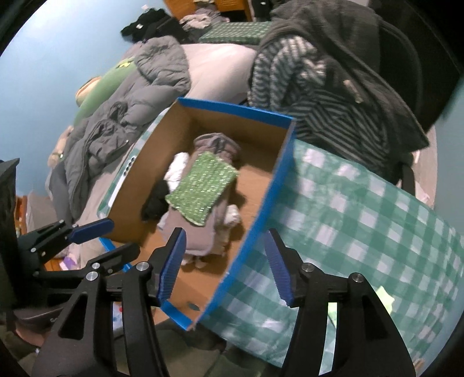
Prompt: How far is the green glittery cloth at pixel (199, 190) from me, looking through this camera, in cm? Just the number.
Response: 26.7

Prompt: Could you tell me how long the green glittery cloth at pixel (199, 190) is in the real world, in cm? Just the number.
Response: 10.5

